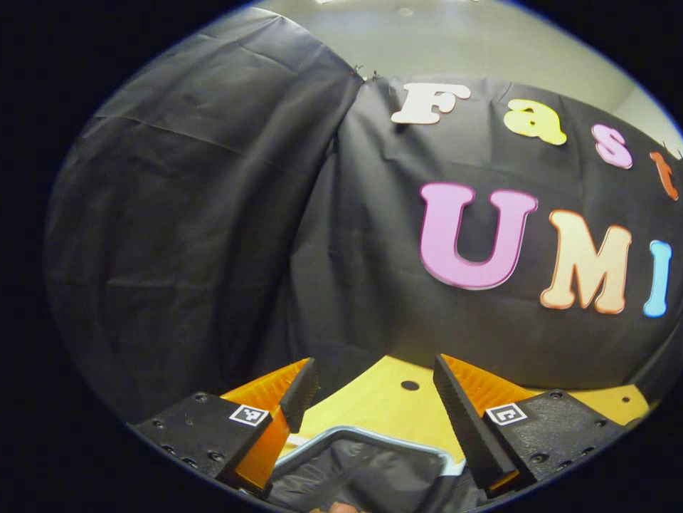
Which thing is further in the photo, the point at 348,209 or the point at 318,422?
the point at 348,209

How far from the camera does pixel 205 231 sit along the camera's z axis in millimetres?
482

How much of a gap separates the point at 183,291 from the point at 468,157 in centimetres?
84.6

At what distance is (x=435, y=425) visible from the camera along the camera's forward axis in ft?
1.048

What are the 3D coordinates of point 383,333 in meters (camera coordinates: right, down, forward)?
(0.132, 0.285, 0.697)

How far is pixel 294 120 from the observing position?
603 mm

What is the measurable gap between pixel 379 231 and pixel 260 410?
0.651 m

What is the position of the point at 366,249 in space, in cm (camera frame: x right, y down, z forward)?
(7.8, -2.7, 70.9)

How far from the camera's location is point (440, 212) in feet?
1.861

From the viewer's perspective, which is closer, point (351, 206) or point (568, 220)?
point (568, 220)

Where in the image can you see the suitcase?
(357, 466)

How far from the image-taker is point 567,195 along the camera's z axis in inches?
14.40

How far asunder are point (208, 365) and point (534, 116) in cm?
133.2

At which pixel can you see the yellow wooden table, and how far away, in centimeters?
(384, 398), 43.1 centimeters

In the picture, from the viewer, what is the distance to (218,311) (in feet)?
1.740

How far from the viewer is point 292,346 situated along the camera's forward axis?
30.25 inches

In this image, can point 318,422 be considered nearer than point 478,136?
Yes

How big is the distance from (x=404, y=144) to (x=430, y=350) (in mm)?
748

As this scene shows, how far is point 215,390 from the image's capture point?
497 mm
